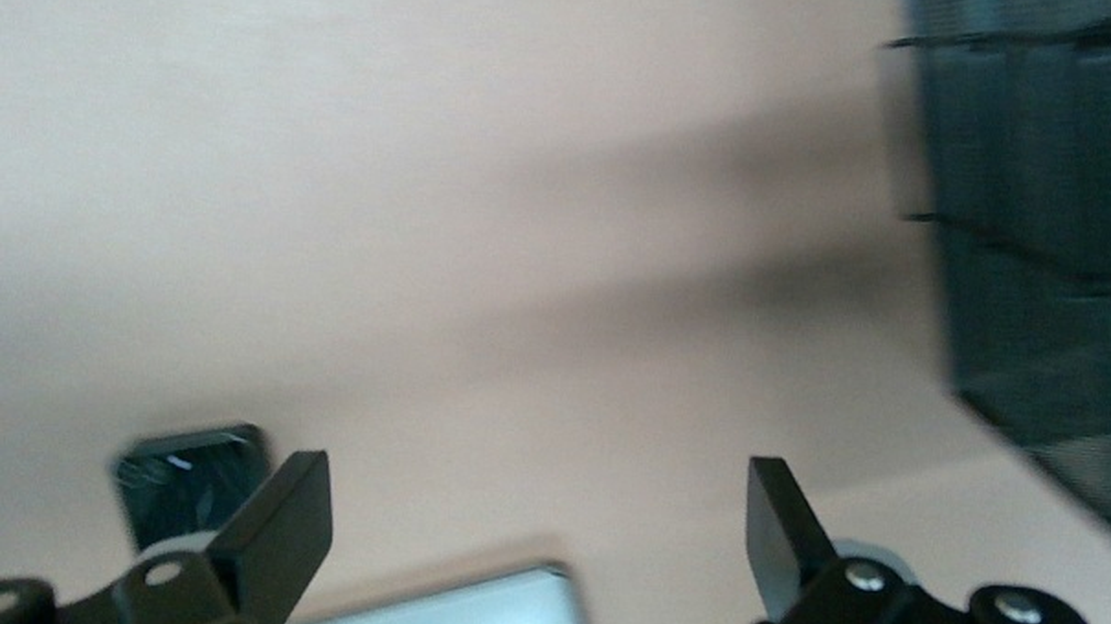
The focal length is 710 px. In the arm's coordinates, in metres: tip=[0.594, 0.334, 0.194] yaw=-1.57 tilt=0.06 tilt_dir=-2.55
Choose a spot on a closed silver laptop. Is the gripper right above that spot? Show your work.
Closed silver laptop: at (443, 619)
Going straight down, the gripper lands at: (554, 269)
Gap right in the picture ≈ -0.065 m
Gap up in the picture ≈ -0.198 m
Picture right, in the arm's axes = (cos(yaw), sin(yaw)) = (cos(-1.57), sin(-1.57)) = (0.001, -1.000)
Picture up, in the arm's axes = (-sin(yaw), cos(yaw)) = (1.000, 0.001)
Move = gap right * picture right + gap up * picture up = -0.065 * (0.001, -1.000) + (-0.198) * (1.000, 0.001) = (-0.198, 0.065) m
New position = tip + move = (0.594, 0.334) + (-0.198, 0.065) = (0.396, 0.399) m
Distance to move = sqrt((-0.198)^2 + 0.065^2) = 0.208 m
Lined up (within 0.02 m)? 0.208 >= 0.02, so no
